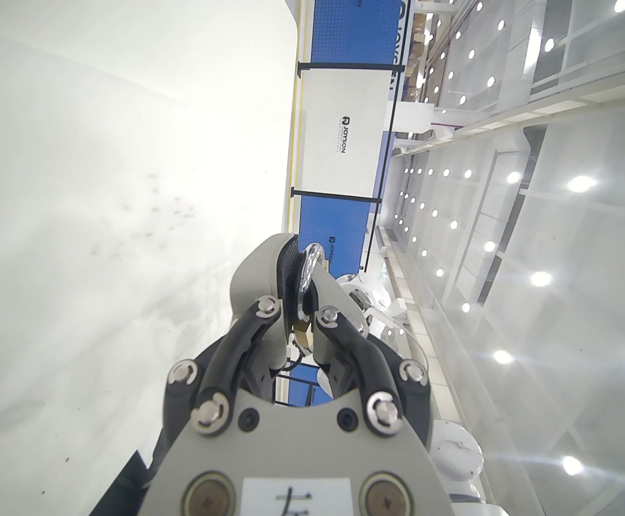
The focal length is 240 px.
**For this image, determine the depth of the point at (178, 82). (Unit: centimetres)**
21.5

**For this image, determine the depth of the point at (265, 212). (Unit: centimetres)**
53.7

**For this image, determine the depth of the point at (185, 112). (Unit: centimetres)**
23.3

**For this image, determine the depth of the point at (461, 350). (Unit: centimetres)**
808.8

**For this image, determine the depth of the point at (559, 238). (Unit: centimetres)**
598.2

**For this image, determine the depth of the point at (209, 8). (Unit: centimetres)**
22.9

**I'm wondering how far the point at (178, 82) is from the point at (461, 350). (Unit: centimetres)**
1034.7

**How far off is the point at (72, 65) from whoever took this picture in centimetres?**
12.7

